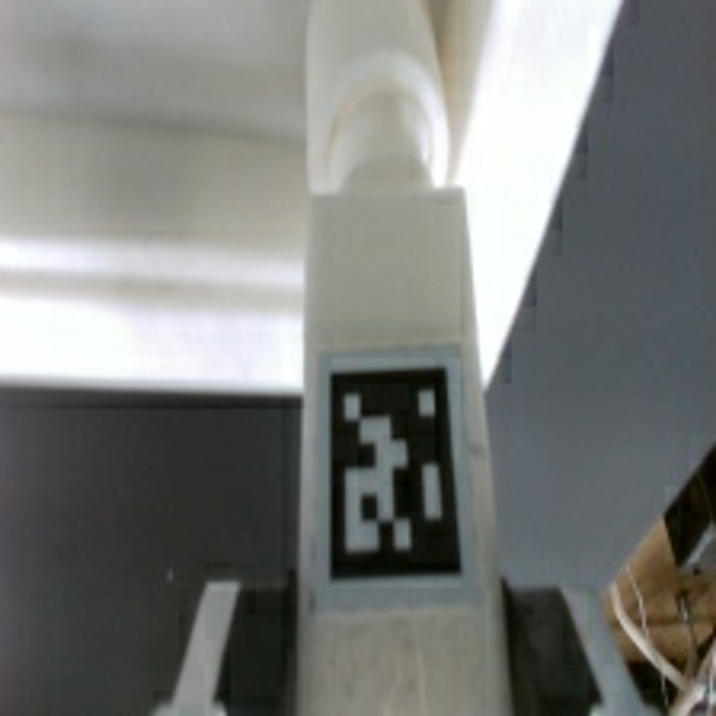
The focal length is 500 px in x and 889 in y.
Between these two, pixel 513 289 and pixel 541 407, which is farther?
pixel 541 407

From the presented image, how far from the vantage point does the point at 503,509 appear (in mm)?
264

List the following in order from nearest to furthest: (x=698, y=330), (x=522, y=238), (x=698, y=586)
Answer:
(x=522, y=238), (x=698, y=330), (x=698, y=586)

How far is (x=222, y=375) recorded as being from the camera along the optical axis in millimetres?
149

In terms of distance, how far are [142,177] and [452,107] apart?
0.082 m

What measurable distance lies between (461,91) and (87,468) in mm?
183

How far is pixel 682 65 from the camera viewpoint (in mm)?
148

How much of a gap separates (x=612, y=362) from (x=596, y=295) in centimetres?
3.0

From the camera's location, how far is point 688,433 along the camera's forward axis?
0.245 m

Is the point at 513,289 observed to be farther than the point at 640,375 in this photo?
No

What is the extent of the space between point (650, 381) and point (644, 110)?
92 millimetres

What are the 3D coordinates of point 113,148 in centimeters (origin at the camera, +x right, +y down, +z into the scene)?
(-6.8, -3.1, 13.7)

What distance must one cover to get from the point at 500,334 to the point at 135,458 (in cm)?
15.5

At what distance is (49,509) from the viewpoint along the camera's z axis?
22.8cm

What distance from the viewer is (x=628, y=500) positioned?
272 millimetres

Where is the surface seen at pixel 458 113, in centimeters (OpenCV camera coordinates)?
(2.2, -3.1, 11.7)

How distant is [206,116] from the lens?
140 millimetres

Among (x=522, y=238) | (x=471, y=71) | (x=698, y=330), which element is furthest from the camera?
(x=698, y=330)

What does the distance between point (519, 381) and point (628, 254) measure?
0.165 ft

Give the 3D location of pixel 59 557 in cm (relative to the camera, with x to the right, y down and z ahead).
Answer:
(-15.0, 5.7, 24.9)

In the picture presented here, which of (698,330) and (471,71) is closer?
(471,71)

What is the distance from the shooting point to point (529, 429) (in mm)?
231

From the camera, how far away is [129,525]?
24.0cm
